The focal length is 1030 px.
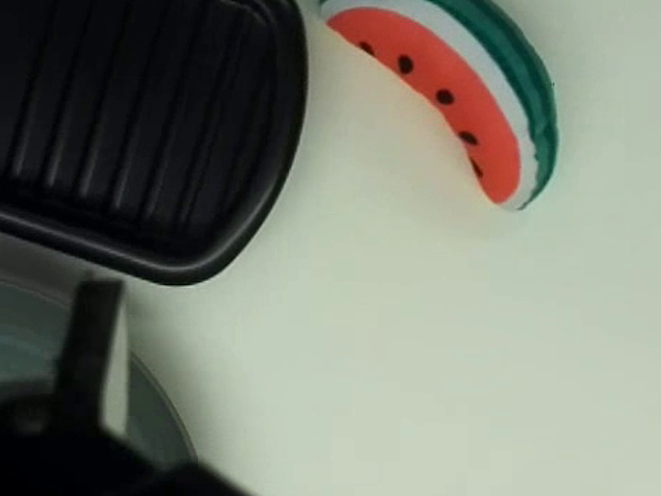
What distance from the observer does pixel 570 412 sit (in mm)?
510

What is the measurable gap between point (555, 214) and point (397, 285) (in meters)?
0.08

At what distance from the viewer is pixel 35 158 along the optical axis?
1.587 feet

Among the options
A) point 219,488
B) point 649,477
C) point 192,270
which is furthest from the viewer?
point 649,477

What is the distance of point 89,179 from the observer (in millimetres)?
486

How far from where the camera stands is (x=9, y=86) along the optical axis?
1.564 feet

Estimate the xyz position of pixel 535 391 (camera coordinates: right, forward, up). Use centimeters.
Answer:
(9.5, 50.8, -6.7)

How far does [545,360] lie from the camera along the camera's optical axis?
505 mm

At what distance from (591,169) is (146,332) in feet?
0.73

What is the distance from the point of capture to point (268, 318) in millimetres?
503

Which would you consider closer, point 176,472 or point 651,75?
point 176,472

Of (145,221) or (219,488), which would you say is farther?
(145,221)

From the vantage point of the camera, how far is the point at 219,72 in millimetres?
476

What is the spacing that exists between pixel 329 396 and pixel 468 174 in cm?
12.6

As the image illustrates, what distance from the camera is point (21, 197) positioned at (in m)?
0.48

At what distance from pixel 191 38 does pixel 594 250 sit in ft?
0.69

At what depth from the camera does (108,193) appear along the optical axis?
48.8 cm

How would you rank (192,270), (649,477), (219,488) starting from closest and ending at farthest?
(219,488)
(192,270)
(649,477)

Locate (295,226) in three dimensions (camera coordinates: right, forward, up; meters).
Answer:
(-0.018, 0.495, 0.010)

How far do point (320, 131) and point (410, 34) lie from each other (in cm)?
7.2

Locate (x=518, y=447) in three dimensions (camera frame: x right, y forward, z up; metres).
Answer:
(0.088, 0.513, -0.094)

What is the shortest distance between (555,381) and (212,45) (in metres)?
0.23
